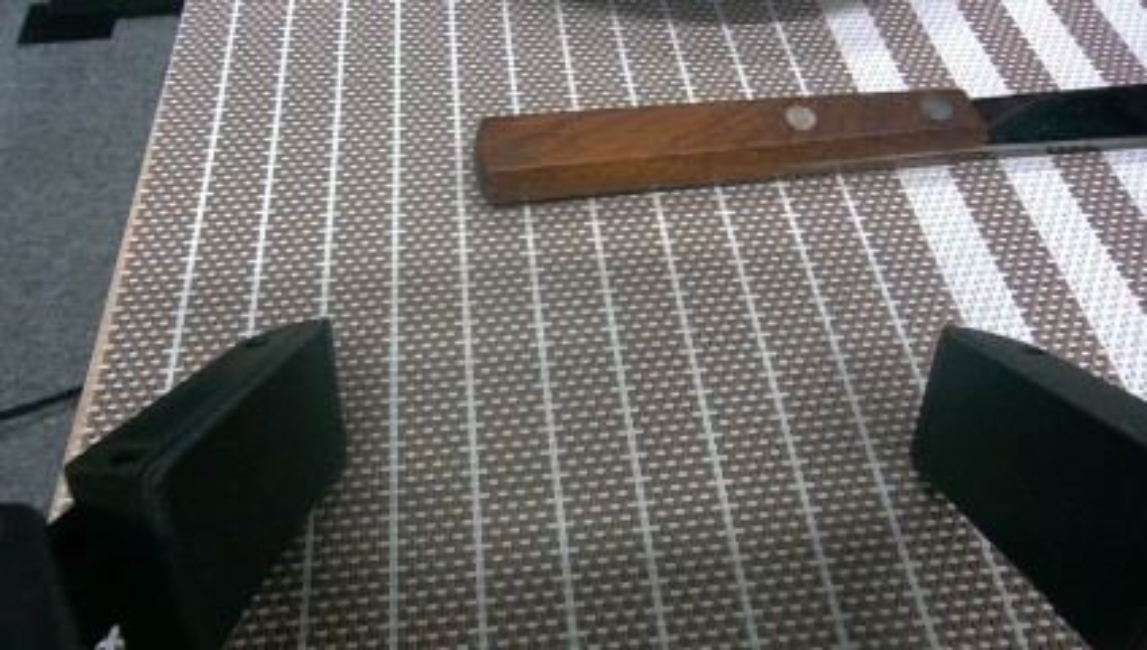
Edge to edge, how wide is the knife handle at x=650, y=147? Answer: I'd put it at 0.016 m.
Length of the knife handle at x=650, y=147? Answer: Maybe 0.100 m.
